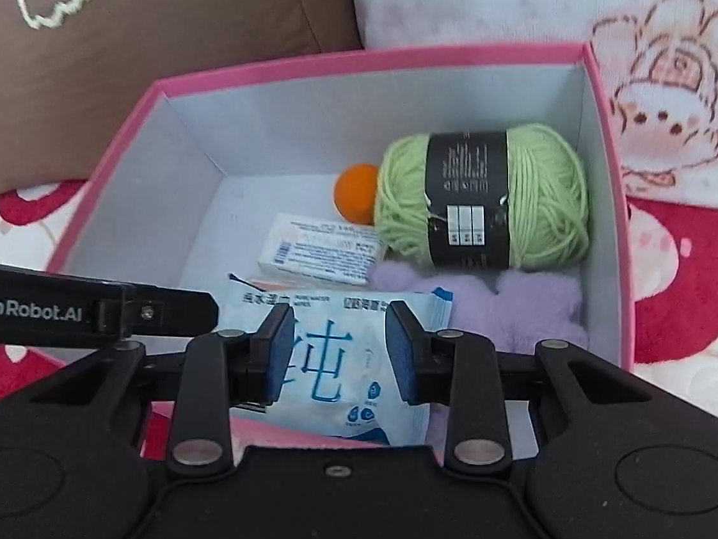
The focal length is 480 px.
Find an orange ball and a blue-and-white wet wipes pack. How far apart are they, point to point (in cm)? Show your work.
Orange ball: pixel (358, 184), depth ≈ 30.6 cm
Blue-and-white wet wipes pack: pixel (340, 389), depth ≈ 21.0 cm
Difference across the image ≈ 9.9 cm
Depth difference = 30.6 - 21.0 = 9.6 cm
Distance = √(difference across the image² + depth difference²) = √(9.9² + 9.6²) = 13.8 cm
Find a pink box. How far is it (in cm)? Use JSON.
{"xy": [215, 152], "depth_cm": 36.7}
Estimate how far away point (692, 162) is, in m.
0.24
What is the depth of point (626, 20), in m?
0.20
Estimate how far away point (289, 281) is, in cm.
29.3
